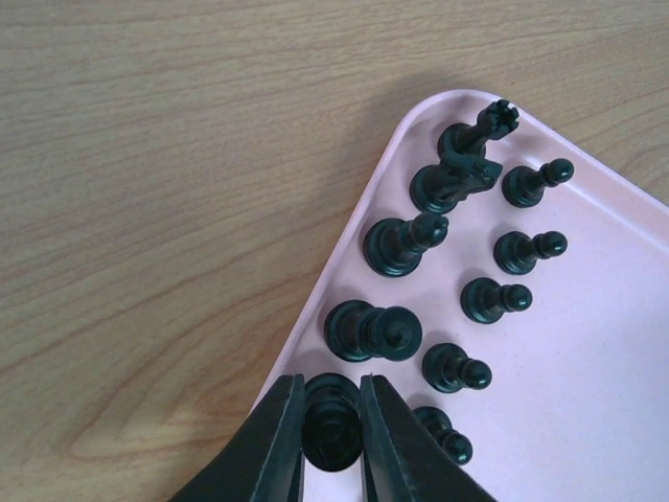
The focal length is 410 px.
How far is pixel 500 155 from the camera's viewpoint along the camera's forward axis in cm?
15.2

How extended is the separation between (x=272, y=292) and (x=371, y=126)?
0.068m

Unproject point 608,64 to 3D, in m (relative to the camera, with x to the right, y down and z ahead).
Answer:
(0.123, -0.084, 0.179)

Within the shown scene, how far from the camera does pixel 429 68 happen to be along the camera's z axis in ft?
0.510

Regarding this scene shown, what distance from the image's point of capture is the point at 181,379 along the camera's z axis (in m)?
0.117

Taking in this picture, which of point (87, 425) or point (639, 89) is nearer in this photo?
point (87, 425)

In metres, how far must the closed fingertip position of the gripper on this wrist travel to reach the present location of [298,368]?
0.029

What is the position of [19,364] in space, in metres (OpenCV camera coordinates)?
(-0.083, 0.030, 0.108)

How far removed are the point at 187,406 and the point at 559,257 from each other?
0.453ft

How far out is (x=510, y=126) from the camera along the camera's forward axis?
12.4cm

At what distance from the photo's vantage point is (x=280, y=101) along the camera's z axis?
0.139 m

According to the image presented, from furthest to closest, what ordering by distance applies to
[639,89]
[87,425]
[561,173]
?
[639,89] > [561,173] > [87,425]

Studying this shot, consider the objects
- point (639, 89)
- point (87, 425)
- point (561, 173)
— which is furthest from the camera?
point (639, 89)

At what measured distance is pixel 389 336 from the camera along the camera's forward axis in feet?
0.302

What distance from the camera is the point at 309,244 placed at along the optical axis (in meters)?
0.133

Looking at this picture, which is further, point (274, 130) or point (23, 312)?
point (274, 130)

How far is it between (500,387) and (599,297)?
0.182 ft

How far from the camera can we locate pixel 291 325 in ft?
0.417

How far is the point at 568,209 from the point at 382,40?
0.315 ft

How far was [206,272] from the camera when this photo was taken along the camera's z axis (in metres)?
0.124

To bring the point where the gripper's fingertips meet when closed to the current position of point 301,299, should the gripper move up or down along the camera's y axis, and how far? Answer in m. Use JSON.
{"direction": "up", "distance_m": 0.020}

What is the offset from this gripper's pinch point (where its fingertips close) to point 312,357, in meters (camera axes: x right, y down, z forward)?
(-0.006, -0.003, 0.028)

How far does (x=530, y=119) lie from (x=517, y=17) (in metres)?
0.059

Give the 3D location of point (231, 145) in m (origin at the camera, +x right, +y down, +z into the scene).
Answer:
(-0.032, -0.035, 0.132)

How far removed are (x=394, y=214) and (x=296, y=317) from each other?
4.7 centimetres

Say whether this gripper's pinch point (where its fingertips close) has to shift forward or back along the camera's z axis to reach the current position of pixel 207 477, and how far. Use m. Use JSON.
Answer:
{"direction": "back", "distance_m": 0.042}
